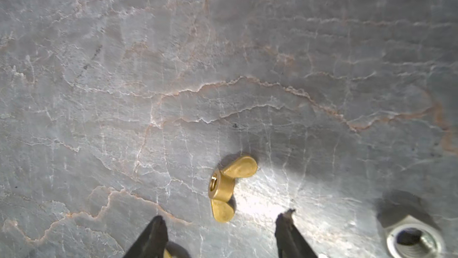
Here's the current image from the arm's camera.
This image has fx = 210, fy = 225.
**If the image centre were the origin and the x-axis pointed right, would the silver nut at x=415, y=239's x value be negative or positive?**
positive

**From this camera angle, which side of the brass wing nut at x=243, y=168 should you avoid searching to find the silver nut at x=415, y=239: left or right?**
left

